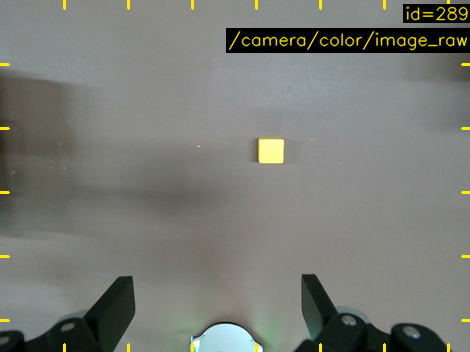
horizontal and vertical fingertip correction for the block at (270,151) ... 83 millimetres right / 63 millimetres up
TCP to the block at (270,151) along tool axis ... 423 millimetres
